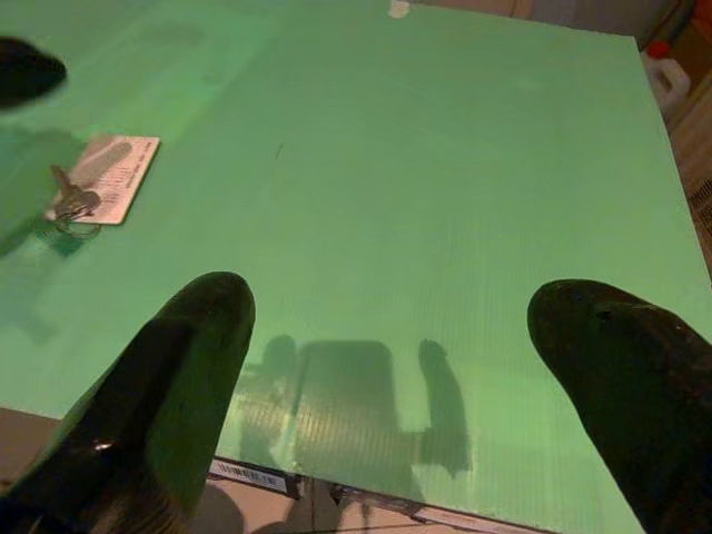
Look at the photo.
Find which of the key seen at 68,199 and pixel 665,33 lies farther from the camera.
pixel 665,33
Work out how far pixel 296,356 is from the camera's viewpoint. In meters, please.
0.240
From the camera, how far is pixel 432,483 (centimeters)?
20.8
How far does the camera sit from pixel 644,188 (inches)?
12.6
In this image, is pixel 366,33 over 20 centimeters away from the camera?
yes
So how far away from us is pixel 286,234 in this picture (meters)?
0.287
